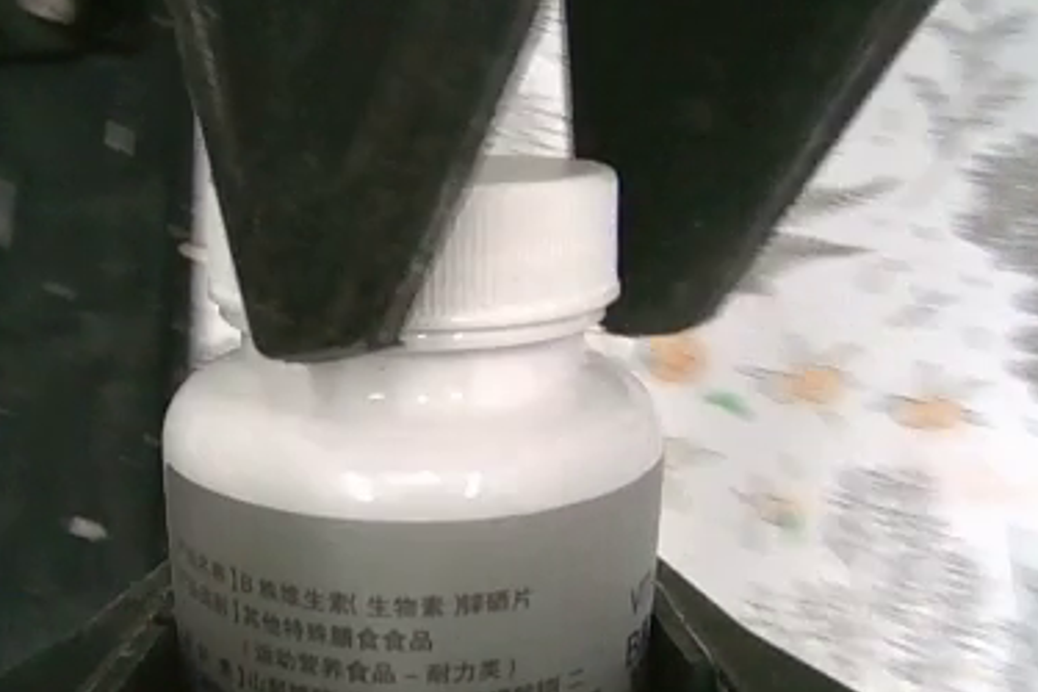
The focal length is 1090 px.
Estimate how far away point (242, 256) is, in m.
0.08
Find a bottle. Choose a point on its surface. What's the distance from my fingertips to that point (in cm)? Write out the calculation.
Where the fingertips would meet: at (419, 567), depth: about 14.9 cm
Bottle: at (413, 527), depth: about 9.0 cm
Forward = object depth - fingertip depth = 9.0 - 14.9 = -5.9 cm
Right of the fingertips: about 0.0 cm
Down from the fingertips: about -1.1 cm
Straight-line distance = sqrt(forward^2 + right^2 + down^2) = sqrt((-5.9)^2 + 0.0^2 + (-1.1)^2) = 6.0 cm
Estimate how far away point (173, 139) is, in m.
0.40
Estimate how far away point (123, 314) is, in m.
0.38
